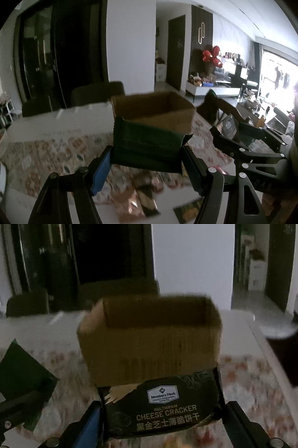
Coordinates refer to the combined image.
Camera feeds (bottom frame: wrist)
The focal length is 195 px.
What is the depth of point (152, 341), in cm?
28.9
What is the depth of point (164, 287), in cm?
144.4
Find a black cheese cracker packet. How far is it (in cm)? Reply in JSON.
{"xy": [162, 405], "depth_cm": 10.9}
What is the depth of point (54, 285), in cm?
163.8
